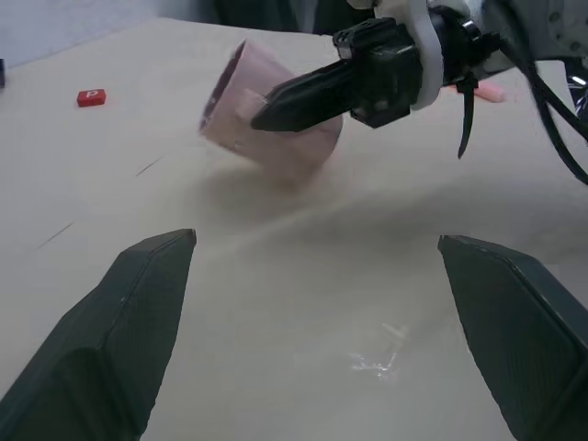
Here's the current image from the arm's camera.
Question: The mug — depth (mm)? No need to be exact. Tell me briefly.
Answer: Around 271 mm.

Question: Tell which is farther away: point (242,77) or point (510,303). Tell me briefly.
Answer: point (242,77)

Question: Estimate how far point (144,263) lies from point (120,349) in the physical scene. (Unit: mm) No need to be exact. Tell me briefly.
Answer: It comes to 17 mm.

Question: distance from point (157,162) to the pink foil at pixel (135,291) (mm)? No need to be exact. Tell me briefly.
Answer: I can't see the pink foil here.

